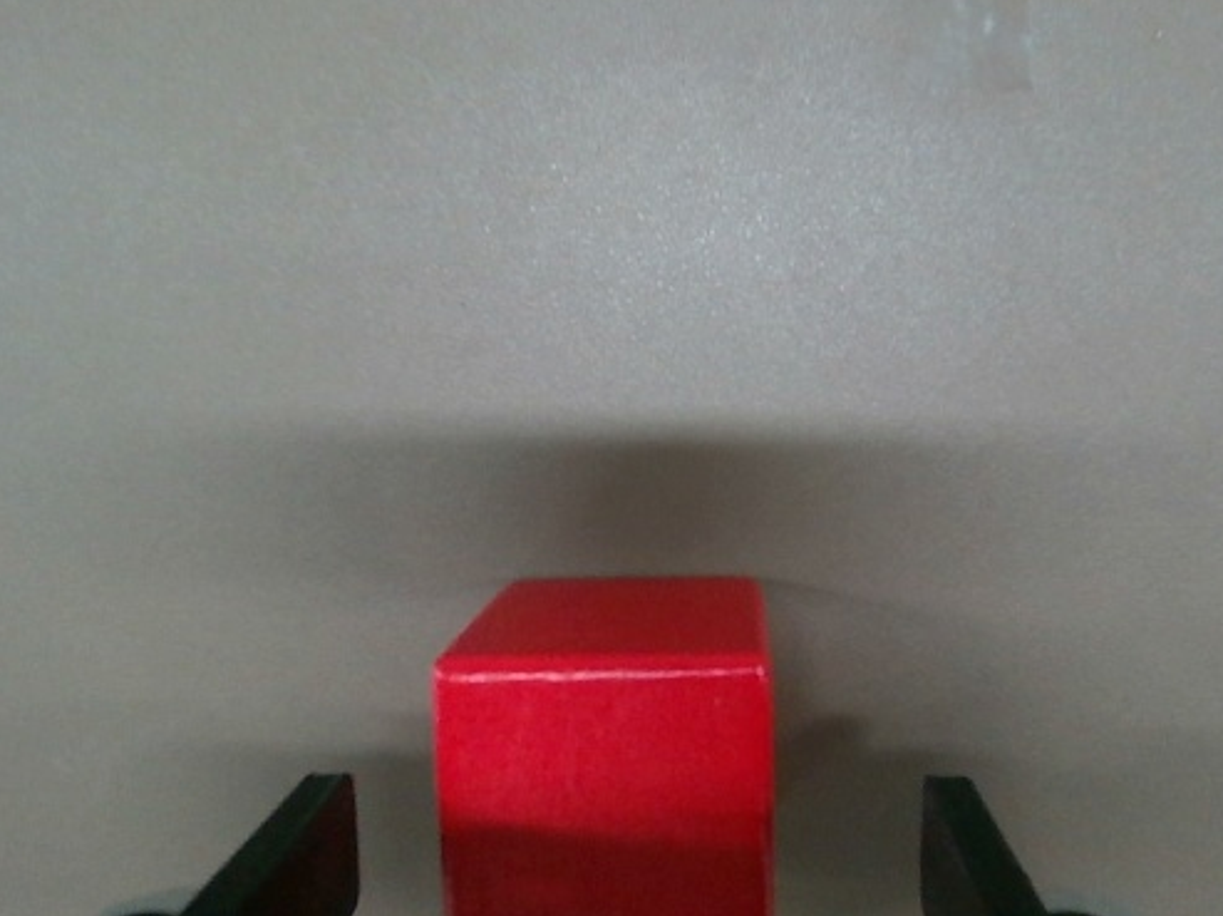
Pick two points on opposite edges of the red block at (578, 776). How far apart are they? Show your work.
True size ≈ 4.9 cm
Edge pixels: (438, 778), (773, 774)
Size in the image = sqrt((773 - 438)^2 + (778 - 774)^2) = 335 px
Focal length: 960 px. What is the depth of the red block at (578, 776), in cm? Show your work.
Distance from the camera = focal length * true size / size in the image = 960 * 4.9 / 335 = 14.0 cm
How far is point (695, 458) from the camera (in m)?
0.18
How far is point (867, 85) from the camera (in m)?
0.17
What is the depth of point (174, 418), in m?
0.18
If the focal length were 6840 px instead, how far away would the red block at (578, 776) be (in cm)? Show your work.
Distance from the camera = focal length * true size / size in the image = 6840 * 4.9 / 335 = 100.0 cm
